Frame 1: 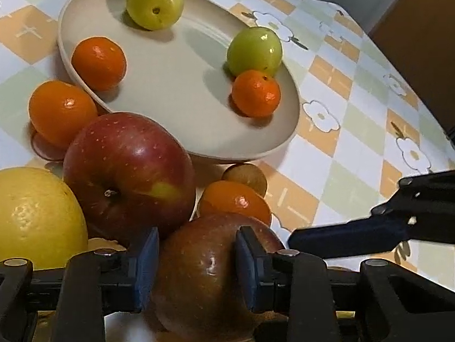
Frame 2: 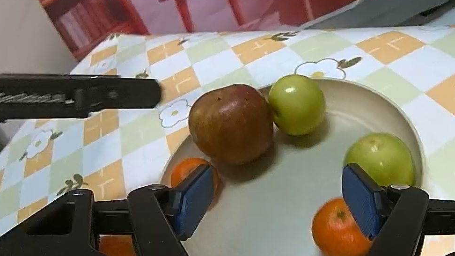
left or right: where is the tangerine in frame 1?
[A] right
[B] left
[B]
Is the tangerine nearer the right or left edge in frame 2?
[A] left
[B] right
[B]
